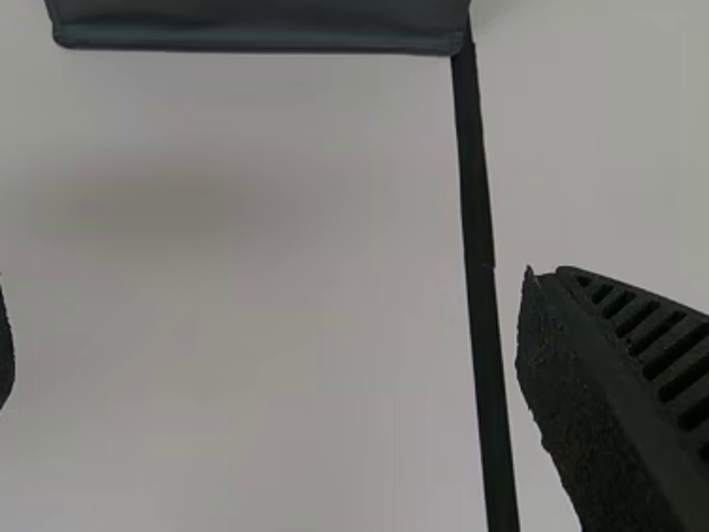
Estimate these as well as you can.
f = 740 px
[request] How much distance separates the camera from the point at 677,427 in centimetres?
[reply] Somewhere near 8.1 centimetres.
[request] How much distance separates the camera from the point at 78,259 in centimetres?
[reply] Somewhere near 46.2 centimetres.
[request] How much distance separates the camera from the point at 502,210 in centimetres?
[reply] Somewhere near 49.1 centimetres.
